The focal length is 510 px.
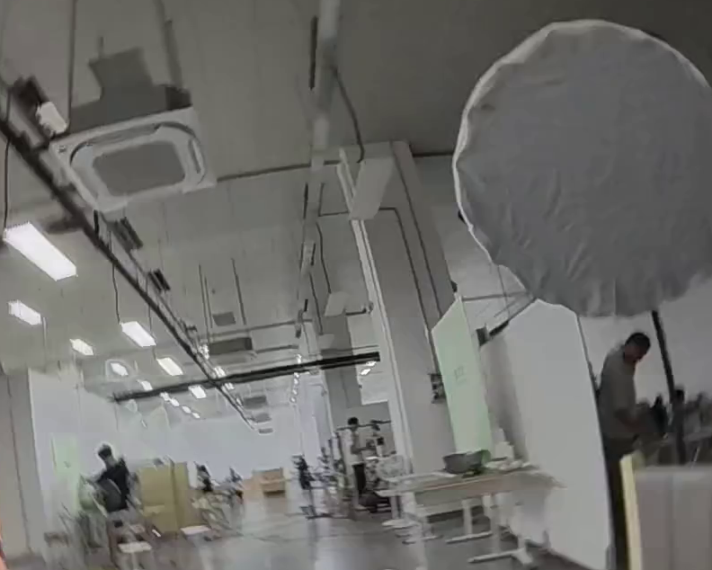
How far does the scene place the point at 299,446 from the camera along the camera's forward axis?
7264 millimetres

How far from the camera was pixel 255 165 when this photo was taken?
6.903 meters

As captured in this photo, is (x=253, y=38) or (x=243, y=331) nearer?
(x=253, y=38)

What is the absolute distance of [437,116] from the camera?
6594 millimetres

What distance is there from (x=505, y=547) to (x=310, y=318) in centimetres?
511.9

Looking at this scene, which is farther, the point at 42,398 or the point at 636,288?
the point at 42,398

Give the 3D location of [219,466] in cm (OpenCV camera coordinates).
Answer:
(-195.8, 264.6, 699.8)

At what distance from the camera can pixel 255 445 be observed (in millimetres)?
7192

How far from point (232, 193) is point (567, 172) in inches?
251.76

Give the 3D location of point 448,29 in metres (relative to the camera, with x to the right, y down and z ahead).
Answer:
(1.116, -2.730, 5.200)

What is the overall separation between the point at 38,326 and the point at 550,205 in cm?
792.9

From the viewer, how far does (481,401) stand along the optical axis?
4.171 m

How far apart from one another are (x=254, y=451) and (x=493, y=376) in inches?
164.85

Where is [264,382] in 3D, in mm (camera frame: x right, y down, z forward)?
(-1371, 1470, 7610)

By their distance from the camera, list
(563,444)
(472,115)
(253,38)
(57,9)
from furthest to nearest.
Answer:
(253,38)
(57,9)
(563,444)
(472,115)

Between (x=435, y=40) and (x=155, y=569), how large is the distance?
6.403m

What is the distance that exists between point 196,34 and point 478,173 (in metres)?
4.321

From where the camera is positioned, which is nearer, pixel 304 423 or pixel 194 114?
pixel 194 114

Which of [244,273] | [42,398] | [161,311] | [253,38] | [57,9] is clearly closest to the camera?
[57,9]

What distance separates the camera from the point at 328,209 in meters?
7.684

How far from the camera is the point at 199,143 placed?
3.498 m

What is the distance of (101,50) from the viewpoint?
4432mm

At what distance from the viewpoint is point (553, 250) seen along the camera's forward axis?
1.473 metres
